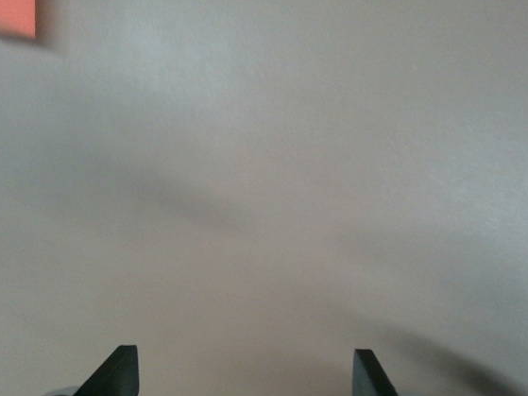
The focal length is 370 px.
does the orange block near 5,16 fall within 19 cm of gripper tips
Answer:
no
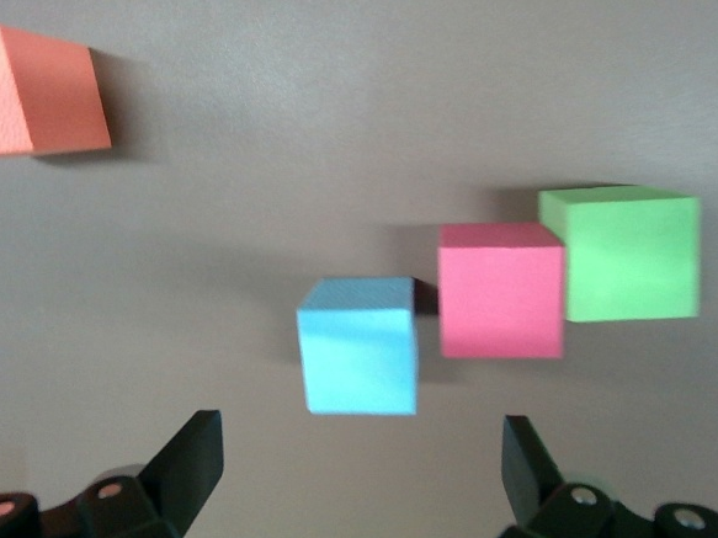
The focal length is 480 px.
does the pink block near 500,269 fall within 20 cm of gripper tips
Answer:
yes
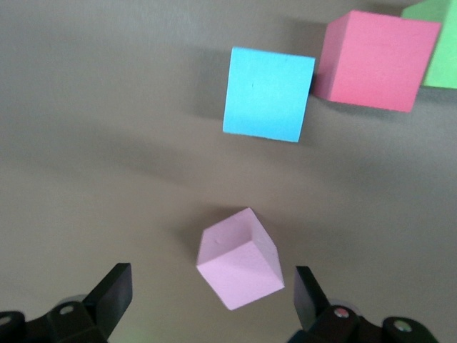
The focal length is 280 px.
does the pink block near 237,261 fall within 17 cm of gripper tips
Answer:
yes
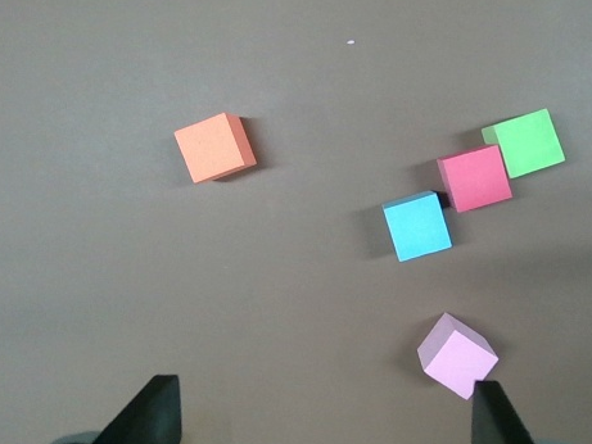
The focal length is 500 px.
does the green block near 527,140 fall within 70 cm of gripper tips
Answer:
yes
